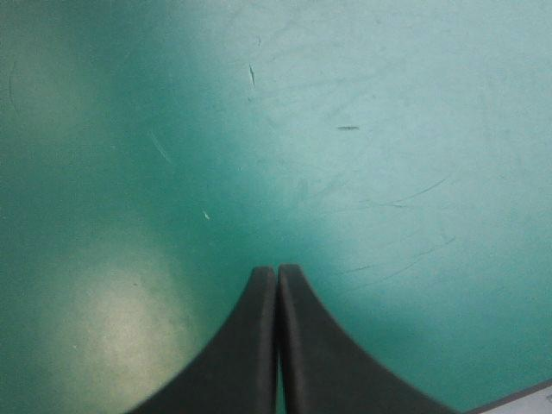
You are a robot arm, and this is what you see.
Which has the larger distance to the camera, pixel column 272, row 276 or pixel column 489, row 260? Given pixel column 272, row 276 and pixel column 489, row 260, the farther one from the lens is pixel column 489, row 260.
Guess how far pixel column 488, row 71 is from the lens. The picture puts pixel column 488, row 71 at a depth of 18.8 centimetres.
What's farther from the viewpoint: pixel column 321, row 215 or pixel column 228, row 348? In terms of distance to the camera, between pixel column 321, row 215 and pixel column 228, row 348 the larger belongs to pixel column 321, row 215.
How far away does the bare teal-green cover at column 388, row 103 sit from the point where this was shot? Looking through the camera, the bare teal-green cover at column 388, row 103 is about 18.9 centimetres away.
